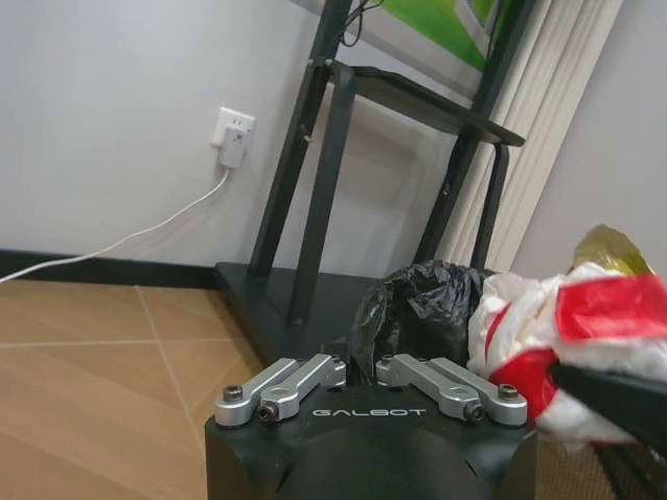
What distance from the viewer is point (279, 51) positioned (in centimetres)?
91.2

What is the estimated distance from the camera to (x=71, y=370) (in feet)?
2.015

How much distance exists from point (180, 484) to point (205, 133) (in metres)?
0.675

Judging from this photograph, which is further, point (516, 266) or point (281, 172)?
point (516, 266)

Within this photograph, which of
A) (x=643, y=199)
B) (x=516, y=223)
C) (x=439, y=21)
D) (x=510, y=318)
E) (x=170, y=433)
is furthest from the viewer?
(x=516, y=223)

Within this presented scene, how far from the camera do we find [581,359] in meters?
0.198

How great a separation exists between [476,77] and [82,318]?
1.220 m

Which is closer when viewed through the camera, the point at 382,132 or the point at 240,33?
the point at 240,33

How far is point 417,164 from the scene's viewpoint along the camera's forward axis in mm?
1265

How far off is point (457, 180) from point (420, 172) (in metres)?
0.145

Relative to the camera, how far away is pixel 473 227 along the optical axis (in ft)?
4.204

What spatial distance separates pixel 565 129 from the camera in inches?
53.30

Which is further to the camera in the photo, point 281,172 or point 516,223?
point 516,223

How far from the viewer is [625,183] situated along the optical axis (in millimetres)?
1258

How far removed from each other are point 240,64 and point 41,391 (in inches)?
27.59

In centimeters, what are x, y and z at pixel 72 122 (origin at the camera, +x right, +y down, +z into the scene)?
(-48.0, -23.4, 75.8)

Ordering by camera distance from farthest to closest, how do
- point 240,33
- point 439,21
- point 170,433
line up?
point 439,21
point 240,33
point 170,433

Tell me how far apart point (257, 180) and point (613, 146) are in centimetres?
111.6

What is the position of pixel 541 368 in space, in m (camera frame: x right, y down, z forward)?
(0.106, 0.061, 0.209)

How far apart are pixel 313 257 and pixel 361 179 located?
45.3 cm

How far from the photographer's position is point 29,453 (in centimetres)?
46.9

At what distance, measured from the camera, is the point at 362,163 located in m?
1.152

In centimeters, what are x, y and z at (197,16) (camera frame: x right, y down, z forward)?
(-26.5, -45.4, 80.1)
